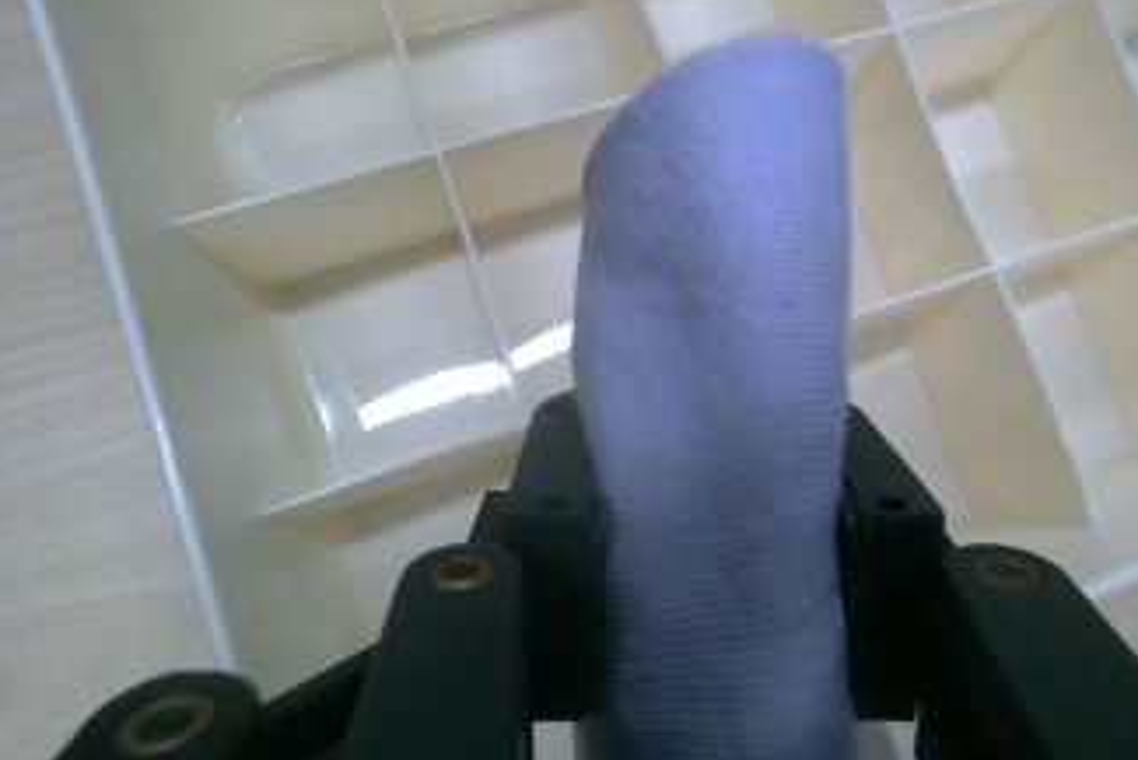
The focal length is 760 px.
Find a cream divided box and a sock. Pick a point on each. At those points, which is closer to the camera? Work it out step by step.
Cream divided box: at (334, 131), depth ≈ 20.9 cm
Sock: at (719, 740), depth ≈ 7.8 cm
Depths: 7.8 < 20.9
Answer: sock
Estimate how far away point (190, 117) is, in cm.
19.3
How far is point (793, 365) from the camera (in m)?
0.080
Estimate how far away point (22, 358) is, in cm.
19.3
